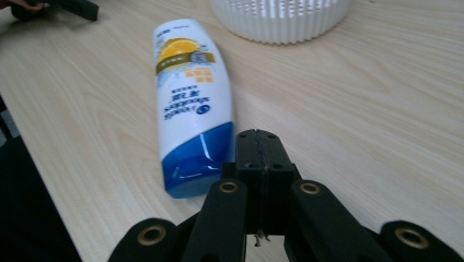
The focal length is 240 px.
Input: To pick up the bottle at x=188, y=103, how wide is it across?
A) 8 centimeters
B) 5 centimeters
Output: B
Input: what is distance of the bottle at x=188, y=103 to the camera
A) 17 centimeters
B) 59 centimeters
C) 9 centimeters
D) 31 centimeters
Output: A
